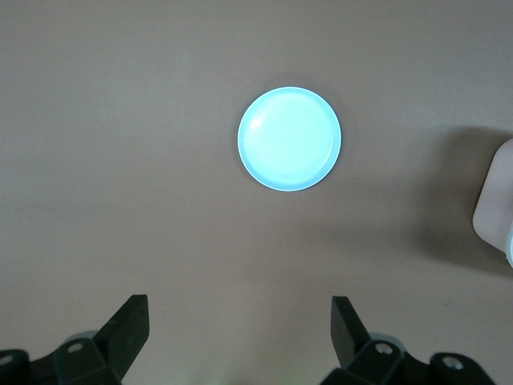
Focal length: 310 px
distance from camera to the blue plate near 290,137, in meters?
0.571m from the camera.

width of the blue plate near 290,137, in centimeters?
18.6cm or so.

